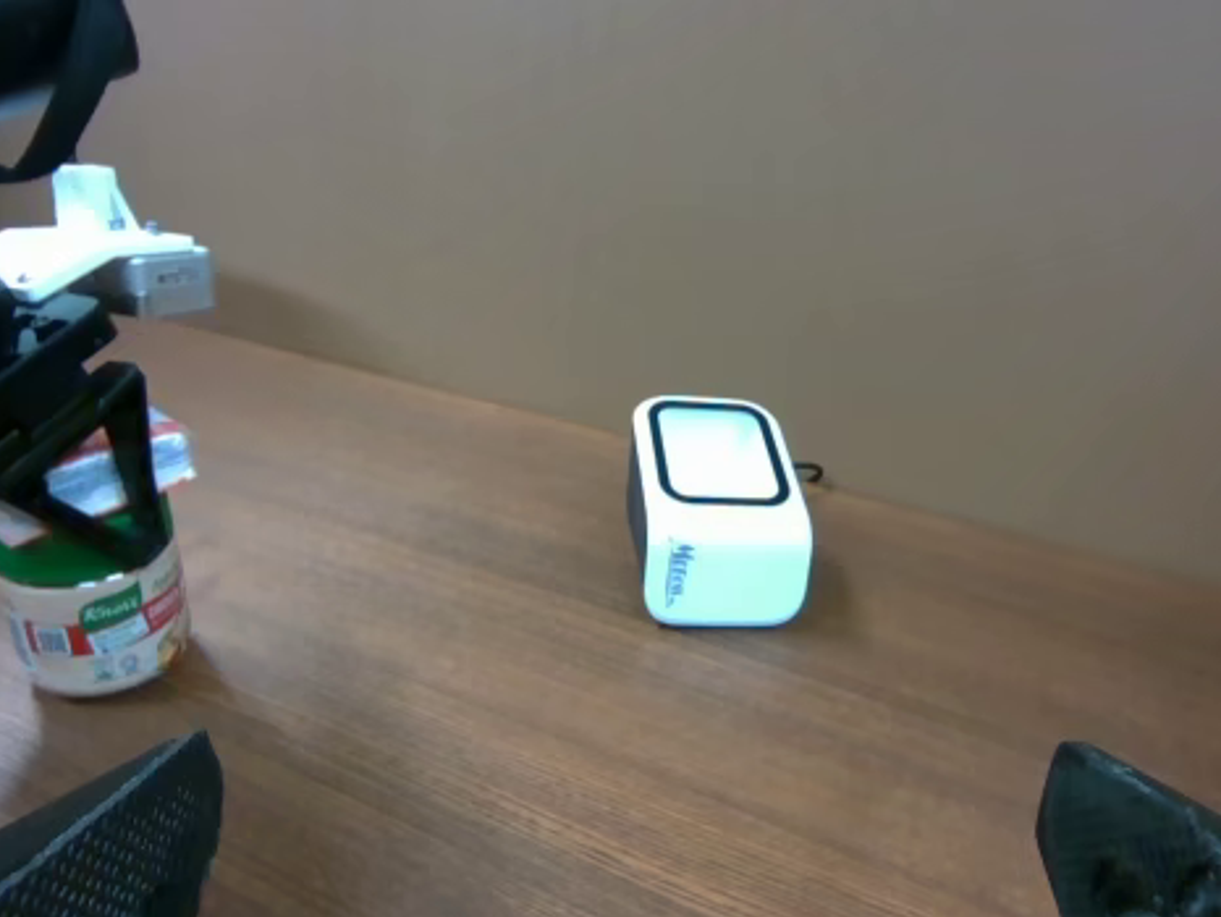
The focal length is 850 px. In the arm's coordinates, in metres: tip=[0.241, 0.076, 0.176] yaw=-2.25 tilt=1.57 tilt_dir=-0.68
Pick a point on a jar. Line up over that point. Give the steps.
Jar: at (100, 619)
Going straight down, the gripper lands: below the image
Gap right in the image: about -0.197 m
Gap up in the image: about 0.209 m
Image right, in the arm's axes = (cos(yaw), sin(yaw)) = (cos(-2.25), sin(-2.25)) = (-0.628, -0.778)
Image up, in the arm's axes = (-sin(yaw), cos(yaw)) = (0.778, -0.628)
Move = gap right * image right + gap up * image up = -0.197 * (-0.628, -0.778) + 0.209 * (0.778, -0.628) = (0.286, 0.022) m
New position = tip + move = (0.241, 0.076) + (0.286, 0.022) = (0.527, 0.098) m
Distance to move = sqrt(0.286^2 + 0.022^2) = 0.287 m
Already lined up (within 0.02 m)? 0.287 >= 0.02, so no
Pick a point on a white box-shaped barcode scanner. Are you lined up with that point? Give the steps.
White box-shaped barcode scanner: at (719, 512)
Going straight down, the gripper lands: below the image
Gap right in the image: about 0.060 m
Gap up in the image: about 0.325 m
Image right, in the arm's axes = (cos(yaw), sin(yaw)) = (cos(-2.25), sin(-2.25)) = (-0.628, -0.778)
Image up, in the arm's axes = (-sin(yaw), cos(yaw)) = (0.778, -0.628)
Move = gap right * image right + gap up * image up = 0.060 * (-0.628, -0.778) + 0.325 * (0.778, -0.628) = (0.215, -0.251) m
New position = tip + move = (0.241, 0.076) + (0.215, -0.251) = (0.456, -0.175) m
Distance to move = sqrt(0.215^2 + (-0.251)^2) = 0.330 m
Lined up (within 0.02 m)? 0.330 >= 0.02, so no
